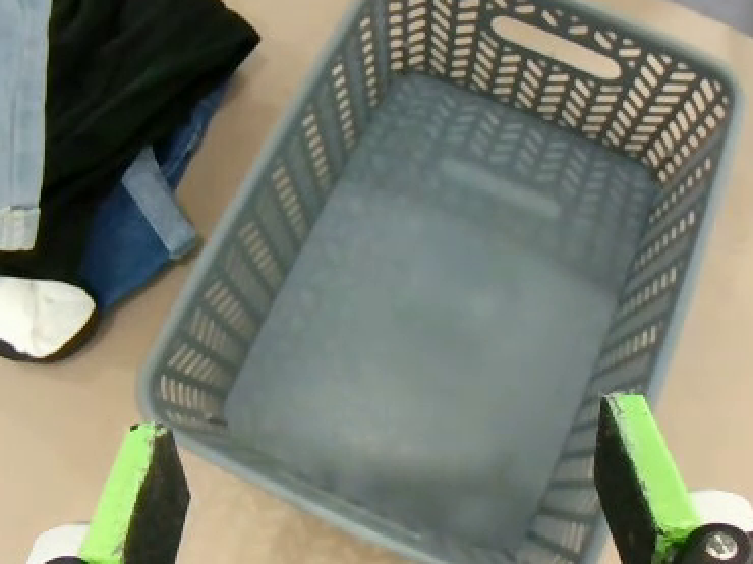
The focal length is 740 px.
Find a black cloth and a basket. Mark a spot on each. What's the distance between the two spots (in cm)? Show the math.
Black cloth: pixel (145, 39), depth ~ 42.0 cm
Basket: pixel (452, 253), depth ~ 47.1 cm
Gap in the image plane ~ 23.0 cm
Depth gap = 47.1 - 42.0 = 5.1 cm
Total distance = sqrt(gap in the image plane**2 + depth gap**2) = sqrt(23.0**2 + 5.1**2) = 23.6 cm
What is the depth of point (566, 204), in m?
0.49
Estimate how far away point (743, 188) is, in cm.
50.1
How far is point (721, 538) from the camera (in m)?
0.09
